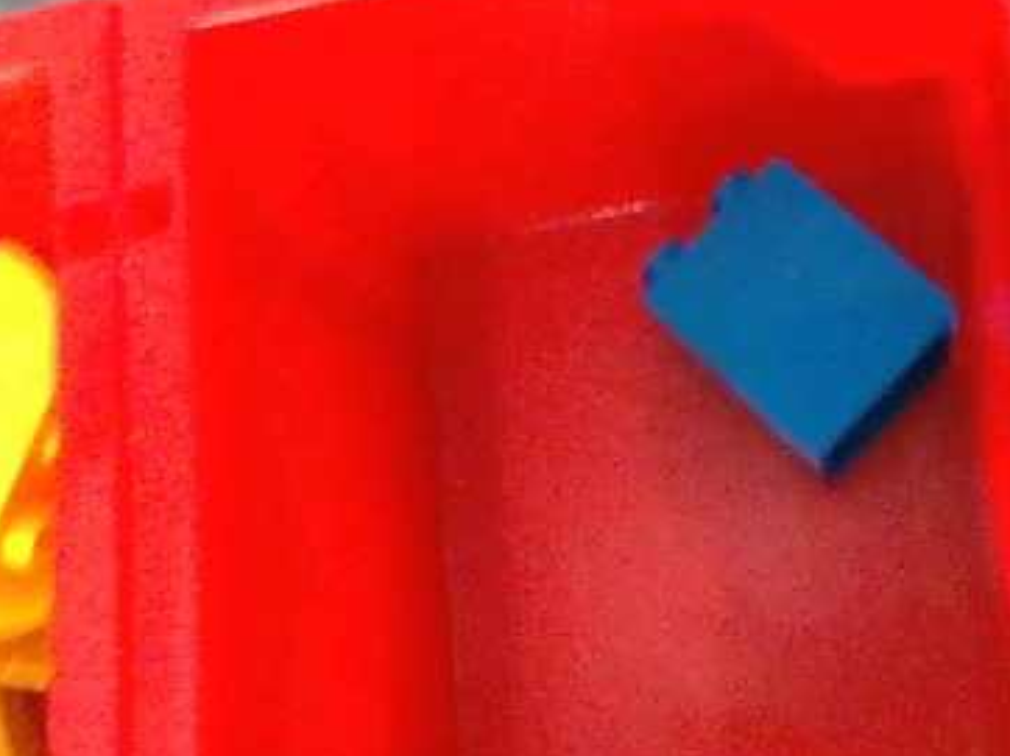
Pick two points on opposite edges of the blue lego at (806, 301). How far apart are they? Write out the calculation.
Physical span ≈ 3.1 cm
Endpoints: (729, 384), (871, 233)
Span in pixels = √((871 − 729)² + (384 − 233)²) = 207 px
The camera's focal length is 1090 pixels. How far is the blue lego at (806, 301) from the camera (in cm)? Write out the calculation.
Depth = focal length × physical span ÷ span in pixels = 1090 × 3.1 ÷ 207 = 16.3 cm
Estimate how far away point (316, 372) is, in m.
0.165
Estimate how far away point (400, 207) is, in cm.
19.2
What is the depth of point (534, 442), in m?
0.204
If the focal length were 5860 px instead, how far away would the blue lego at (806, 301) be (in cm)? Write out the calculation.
Depth = focal length × physical span ÷ span in pixels = 5860 × 3.1 ÷ 207 = 87.8 cm
